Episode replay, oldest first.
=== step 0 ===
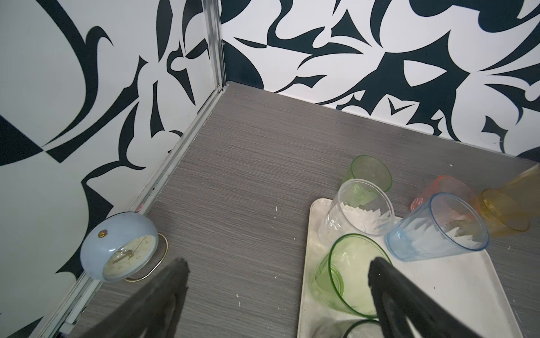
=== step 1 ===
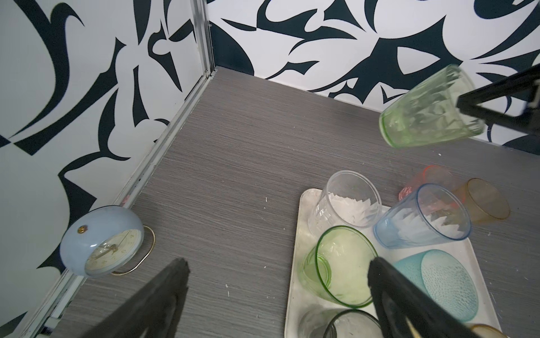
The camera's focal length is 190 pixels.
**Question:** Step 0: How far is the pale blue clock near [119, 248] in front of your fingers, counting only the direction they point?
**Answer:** For the fingertips to be even with the pale blue clock near [119, 248], the arm must advance 4.5 in.

